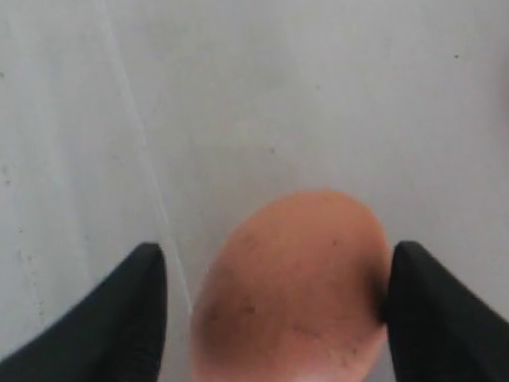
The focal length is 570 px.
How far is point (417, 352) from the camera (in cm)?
10.1
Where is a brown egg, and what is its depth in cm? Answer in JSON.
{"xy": [288, 334], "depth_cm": 10.9}
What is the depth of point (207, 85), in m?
0.17
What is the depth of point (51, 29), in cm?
16.8
